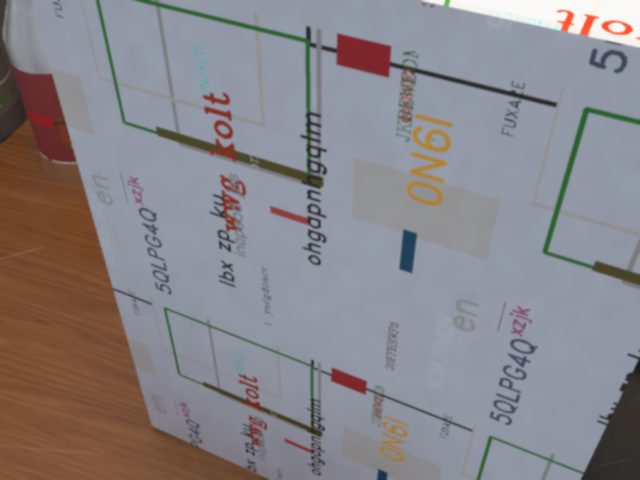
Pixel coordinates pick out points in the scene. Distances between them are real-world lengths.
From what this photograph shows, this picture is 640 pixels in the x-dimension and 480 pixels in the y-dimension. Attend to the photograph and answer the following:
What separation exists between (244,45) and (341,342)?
9.2 centimetres

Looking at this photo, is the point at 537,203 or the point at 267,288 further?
the point at 267,288

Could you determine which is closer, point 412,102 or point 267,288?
point 412,102

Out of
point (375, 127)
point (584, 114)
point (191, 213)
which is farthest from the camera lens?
point (191, 213)

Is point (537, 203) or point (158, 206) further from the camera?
point (158, 206)

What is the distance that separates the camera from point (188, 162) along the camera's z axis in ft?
0.639

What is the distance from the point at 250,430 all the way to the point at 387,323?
9.9cm

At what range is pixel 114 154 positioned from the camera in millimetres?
207

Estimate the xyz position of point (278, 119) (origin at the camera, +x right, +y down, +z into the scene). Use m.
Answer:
(-0.009, -0.027, 0.171)

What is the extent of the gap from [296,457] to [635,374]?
0.531 feet

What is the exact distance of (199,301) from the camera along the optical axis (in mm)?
235

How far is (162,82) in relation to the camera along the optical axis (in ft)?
0.591

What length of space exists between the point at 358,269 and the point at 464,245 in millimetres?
32

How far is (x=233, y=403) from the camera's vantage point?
10.57 inches

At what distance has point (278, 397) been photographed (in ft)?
0.825

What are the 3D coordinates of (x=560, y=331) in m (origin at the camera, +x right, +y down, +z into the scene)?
(0.056, 0.021, 0.174)

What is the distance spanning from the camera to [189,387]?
10.85 inches

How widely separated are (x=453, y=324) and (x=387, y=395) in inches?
1.71

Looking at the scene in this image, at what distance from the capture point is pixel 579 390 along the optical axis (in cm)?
18.4

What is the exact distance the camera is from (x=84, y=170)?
0.218 metres

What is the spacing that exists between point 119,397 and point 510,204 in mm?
222

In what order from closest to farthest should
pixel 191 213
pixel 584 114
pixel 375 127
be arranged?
pixel 584 114 < pixel 375 127 < pixel 191 213

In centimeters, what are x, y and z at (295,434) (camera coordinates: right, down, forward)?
(-0.9, 6.8, 26.3)
